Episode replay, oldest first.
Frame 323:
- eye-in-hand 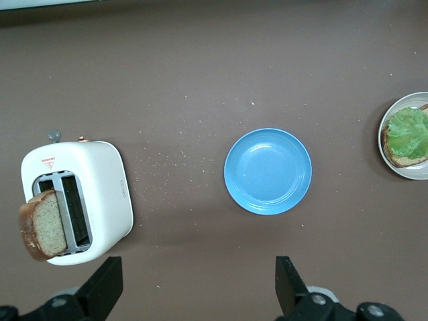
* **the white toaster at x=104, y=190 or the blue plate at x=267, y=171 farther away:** blue plate
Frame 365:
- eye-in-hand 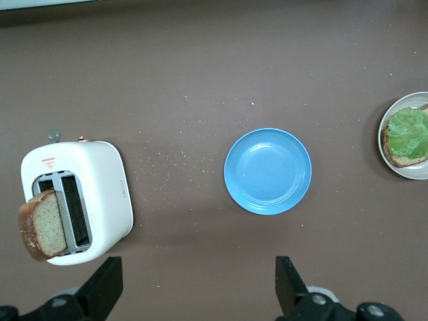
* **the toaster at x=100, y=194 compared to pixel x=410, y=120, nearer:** toaster at x=100, y=194
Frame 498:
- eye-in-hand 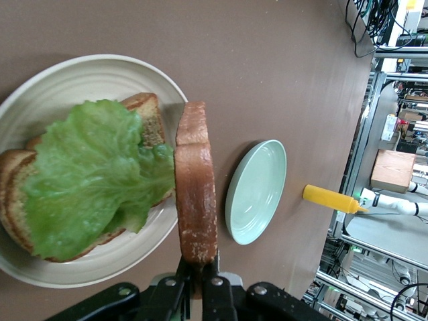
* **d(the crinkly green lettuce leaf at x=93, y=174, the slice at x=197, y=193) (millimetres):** 99
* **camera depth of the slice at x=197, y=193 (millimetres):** 127
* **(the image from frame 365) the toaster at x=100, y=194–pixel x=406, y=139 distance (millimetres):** 641
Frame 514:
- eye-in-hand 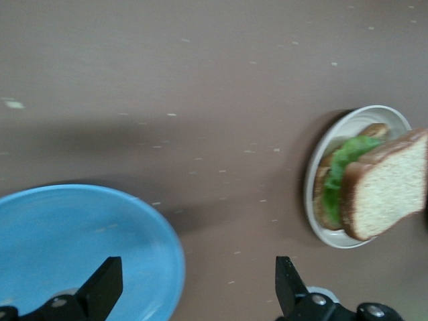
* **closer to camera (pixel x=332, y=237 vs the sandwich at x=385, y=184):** sandwich at x=385, y=184
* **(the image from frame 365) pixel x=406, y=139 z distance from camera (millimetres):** 558
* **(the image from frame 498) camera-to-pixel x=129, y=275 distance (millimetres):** 299
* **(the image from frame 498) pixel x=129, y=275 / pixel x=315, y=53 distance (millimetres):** 576
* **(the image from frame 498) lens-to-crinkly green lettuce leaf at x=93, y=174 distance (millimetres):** 188
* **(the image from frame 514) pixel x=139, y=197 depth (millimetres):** 258
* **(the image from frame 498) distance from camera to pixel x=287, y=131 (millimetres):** 570
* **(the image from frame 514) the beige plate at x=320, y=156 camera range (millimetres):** 312
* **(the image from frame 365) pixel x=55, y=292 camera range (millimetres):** 635
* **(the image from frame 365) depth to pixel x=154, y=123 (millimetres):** 609
